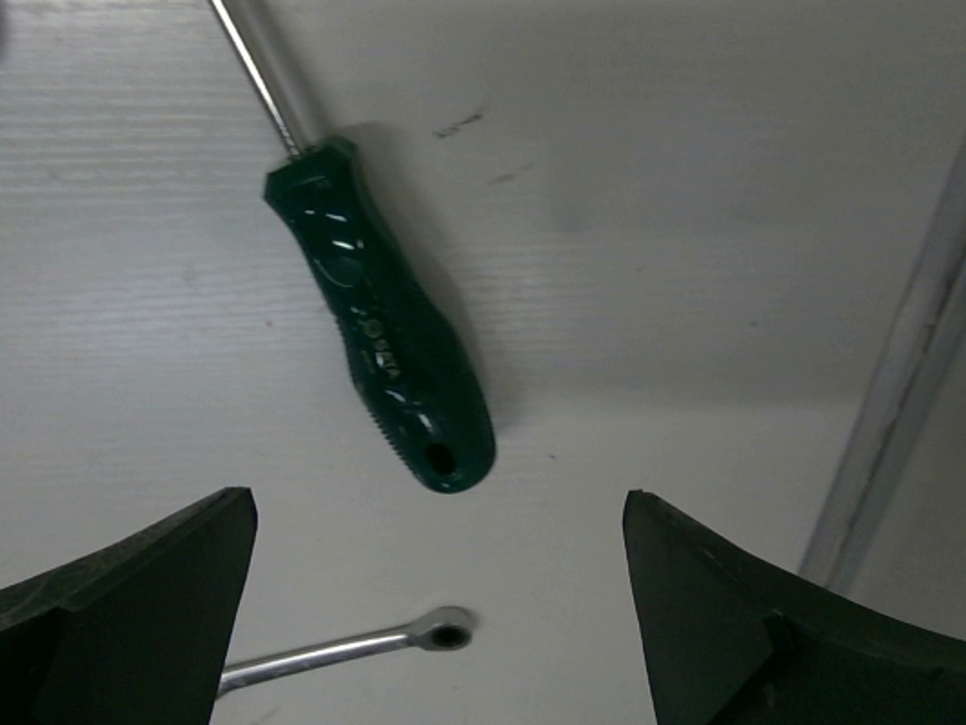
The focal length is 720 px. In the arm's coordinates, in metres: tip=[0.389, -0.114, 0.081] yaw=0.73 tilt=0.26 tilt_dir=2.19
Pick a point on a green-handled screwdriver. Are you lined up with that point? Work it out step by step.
Green-handled screwdriver: at (384, 366)
Spot straight below the gripper: (436, 403)
Offset right in the image ≈ -0.013 m
Offset up in the image ≈ 0.011 m
Image right, in the arm's axes = (cos(yaw), sin(yaw)) = (cos(0.73), sin(0.73)) = (0.745, 0.667)
Image up, in the arm's axes = (-sin(yaw), cos(yaw)) = (-0.667, 0.745)
Move = offset right * image right + offset up * image up = -0.013 * (0.745, 0.667) + 0.011 * (-0.667, 0.745) = (-0.017, 0.000) m
New position = tip + move = (0.389, -0.114) + (-0.017, 0.000) = (0.372, -0.114) m
Length of the move = sqrt((-0.017)^2 + 0.000^2) = 0.017 m
Lined up (within 0.02 m)? 0.017 < 0.02, so yes
